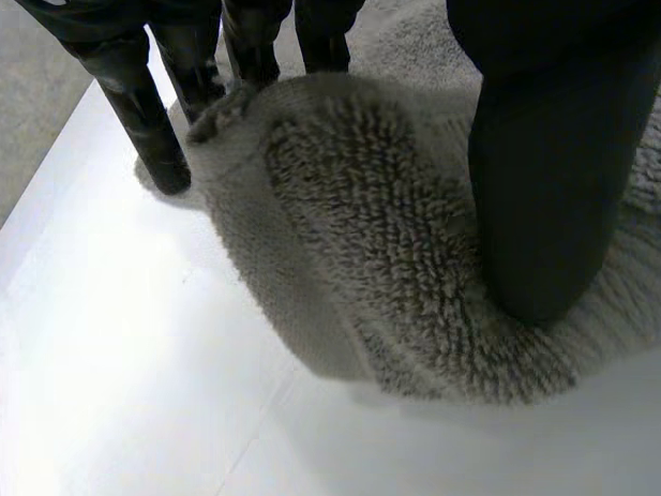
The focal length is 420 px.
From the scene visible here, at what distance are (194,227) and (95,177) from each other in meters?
0.214

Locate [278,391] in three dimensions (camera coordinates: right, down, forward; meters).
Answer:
(-0.023, 0.063, 0.183)

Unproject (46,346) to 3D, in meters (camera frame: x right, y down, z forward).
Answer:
(-0.234, 0.081, 0.342)

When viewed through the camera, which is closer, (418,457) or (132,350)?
(418,457)

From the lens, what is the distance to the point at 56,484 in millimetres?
261

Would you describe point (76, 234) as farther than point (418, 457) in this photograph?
Yes

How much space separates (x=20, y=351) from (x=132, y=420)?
0.694 feet

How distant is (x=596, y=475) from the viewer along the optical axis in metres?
0.113

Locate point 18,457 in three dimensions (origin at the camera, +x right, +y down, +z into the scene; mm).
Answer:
(-228, 154, 302)

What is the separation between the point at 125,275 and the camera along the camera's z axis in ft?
0.998

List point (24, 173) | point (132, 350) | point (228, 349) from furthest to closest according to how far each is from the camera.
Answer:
point (24, 173), point (132, 350), point (228, 349)

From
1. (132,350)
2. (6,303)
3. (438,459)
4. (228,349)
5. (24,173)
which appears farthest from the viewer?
(24,173)

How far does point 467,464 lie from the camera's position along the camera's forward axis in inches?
5.11

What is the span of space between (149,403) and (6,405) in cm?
20.9

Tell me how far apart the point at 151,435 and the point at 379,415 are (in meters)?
0.140

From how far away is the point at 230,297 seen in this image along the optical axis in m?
0.225

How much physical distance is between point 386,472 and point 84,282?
305 mm

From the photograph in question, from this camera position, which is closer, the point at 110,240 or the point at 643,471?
the point at 643,471

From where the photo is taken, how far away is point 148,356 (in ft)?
0.821

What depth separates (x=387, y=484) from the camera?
141 millimetres

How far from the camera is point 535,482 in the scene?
11.9cm

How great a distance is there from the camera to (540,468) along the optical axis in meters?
0.120
